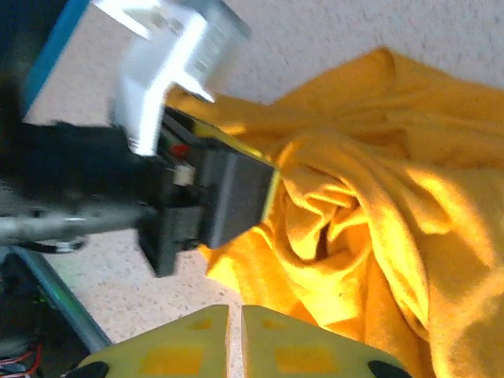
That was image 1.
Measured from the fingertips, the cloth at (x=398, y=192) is 12.8 centimetres away.
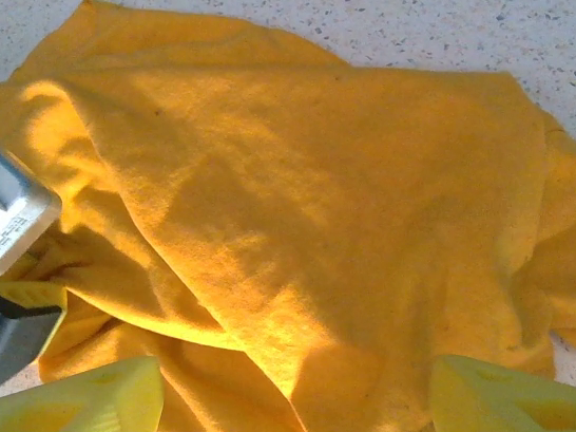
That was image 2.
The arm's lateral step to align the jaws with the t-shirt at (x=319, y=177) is 1.4 centimetres right.
